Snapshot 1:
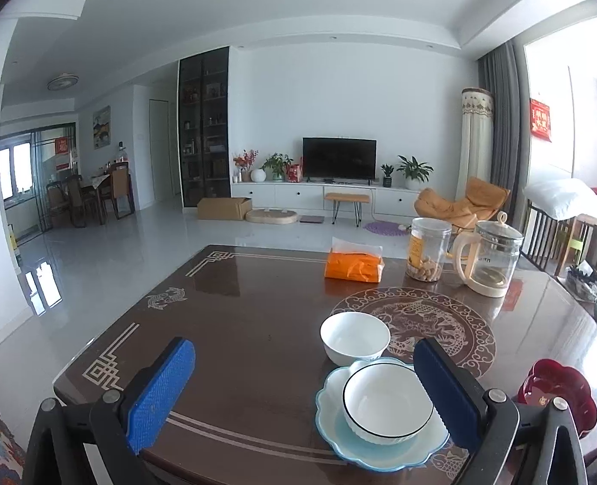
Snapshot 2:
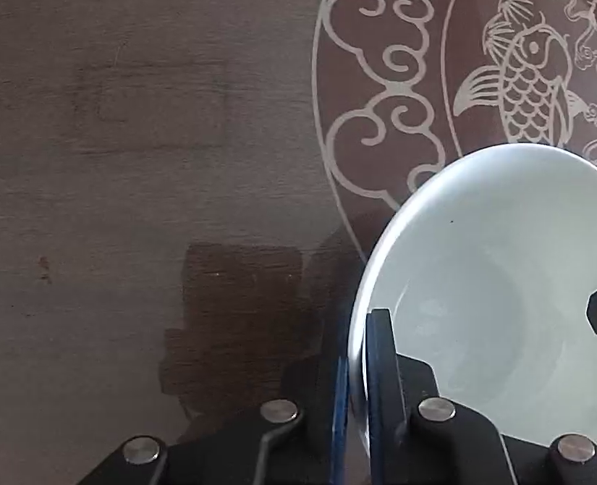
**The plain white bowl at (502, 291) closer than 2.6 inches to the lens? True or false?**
False

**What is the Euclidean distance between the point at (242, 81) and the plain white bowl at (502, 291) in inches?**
5.0 inches

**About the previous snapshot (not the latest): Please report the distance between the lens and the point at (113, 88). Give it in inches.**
123.4 inches

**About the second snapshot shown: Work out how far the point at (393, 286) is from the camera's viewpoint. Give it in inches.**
6.0 inches

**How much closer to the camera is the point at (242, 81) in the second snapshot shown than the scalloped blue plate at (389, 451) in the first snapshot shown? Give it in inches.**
1.9 inches

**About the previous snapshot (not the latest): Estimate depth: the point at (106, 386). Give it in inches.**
12.2 inches

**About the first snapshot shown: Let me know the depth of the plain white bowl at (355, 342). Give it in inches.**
16.0 inches

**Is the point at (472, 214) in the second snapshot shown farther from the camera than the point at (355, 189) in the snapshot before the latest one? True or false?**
False

